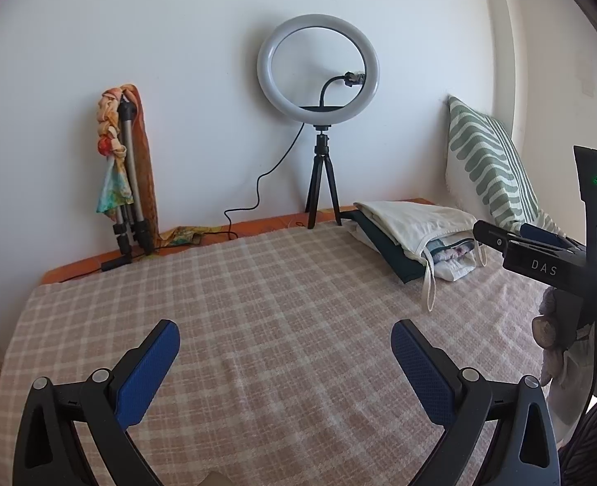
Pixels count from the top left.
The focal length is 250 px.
[request] Find the depth of the spot at pixel (434,151).
[reply] ~30.6 in
[request] Is the spot at pixel (399,273) further back in the scene than the spot at pixel (362,434)?
[reply] yep
[request] Measure the spot at pixel (399,273) to the spot at pixel (427,373), straight line.
[reply] ~12.5 in
[request] Between the spot at pixel (173,292) and the spot at pixel (450,250), which is nearer the lens?
[reply] the spot at pixel (173,292)
[request] Is the spot at pixel (427,373) less than 7 in out from the lens?
[reply] yep
[request] Compute the norm of the vector from the spot at pixel (362,434) to the spot at pixel (74,173).
[reply] ~24.5 in
